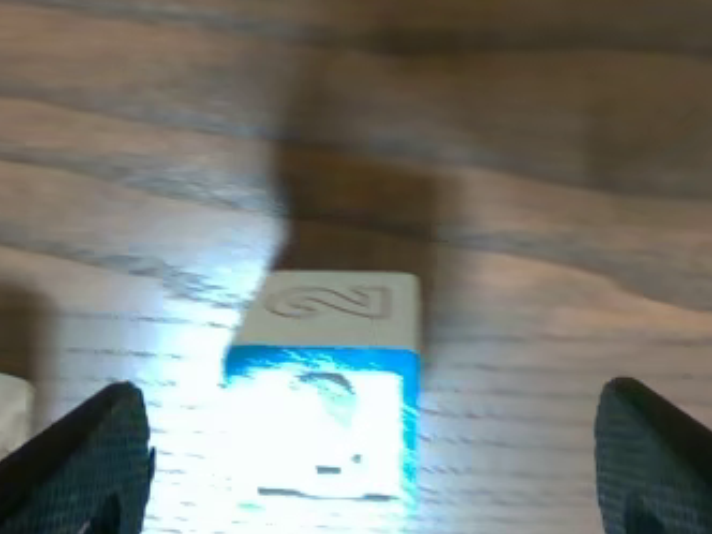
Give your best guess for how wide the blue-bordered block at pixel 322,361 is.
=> about 29 mm
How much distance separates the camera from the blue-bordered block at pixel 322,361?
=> about 102 mm
